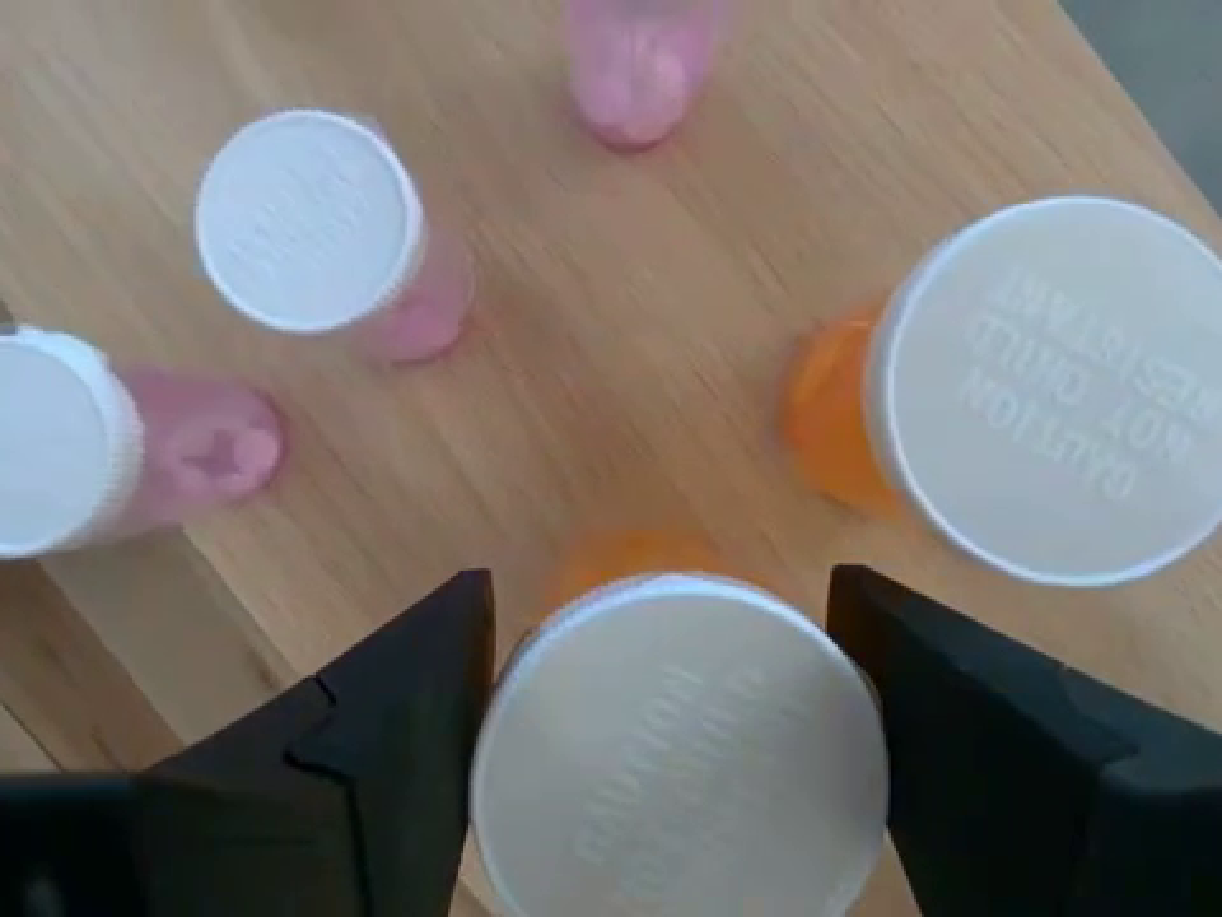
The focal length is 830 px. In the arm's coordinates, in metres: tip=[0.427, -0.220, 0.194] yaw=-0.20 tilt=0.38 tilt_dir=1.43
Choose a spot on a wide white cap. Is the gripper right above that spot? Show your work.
Wide white cap: at (678, 745)
Spot straight below the gripper: (676, 601)
Error right in the image ~ -0.002 m
Error up in the image ~ -0.009 m
Image right, in the arm's axes = (cos(yaw), sin(yaw)) = (cos(-0.20), sin(-0.20)) = (0.980, -0.199)
Image up, in the arm's axes = (-sin(yaw), cos(yaw)) = (0.199, 0.980)
Move = error right * image right + error up * image up = -0.002 * (0.980, -0.199) + (-0.009) * (0.199, 0.980) = (-0.004, -0.008) m
Target = tip + move = (0.427, -0.220) + (-0.004, -0.008) = (0.423, -0.228) m
Distance to move = sqrt((-0.004)**2 + (-0.008)**2) = 0.009 m
Lined up (within 0.02 m)? 0.009 < 0.02, so yes
